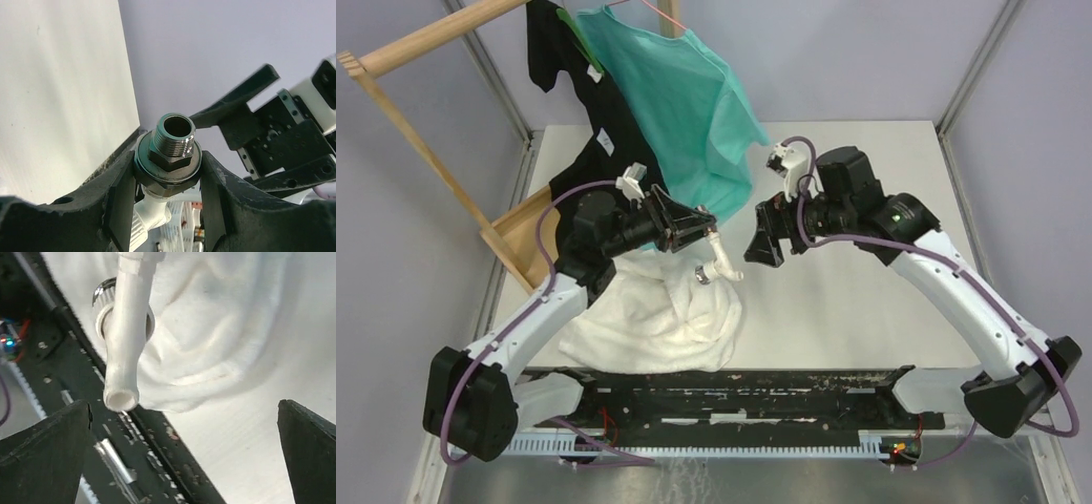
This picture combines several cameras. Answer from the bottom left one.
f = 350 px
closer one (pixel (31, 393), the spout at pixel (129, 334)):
spout at pixel (129, 334)
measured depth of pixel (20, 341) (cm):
55.0
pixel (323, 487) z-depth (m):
0.100
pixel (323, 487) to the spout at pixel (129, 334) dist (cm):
12.2
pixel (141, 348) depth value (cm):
19.6
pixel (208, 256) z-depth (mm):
337
